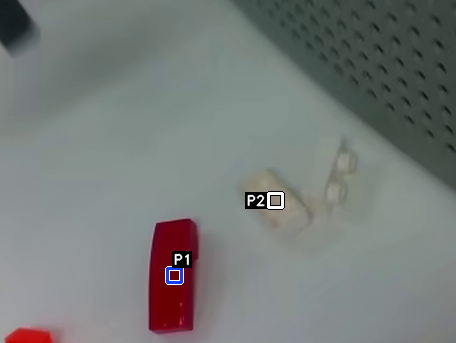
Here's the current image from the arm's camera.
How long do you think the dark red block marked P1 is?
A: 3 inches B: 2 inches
B
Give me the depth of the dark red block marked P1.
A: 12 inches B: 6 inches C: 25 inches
A
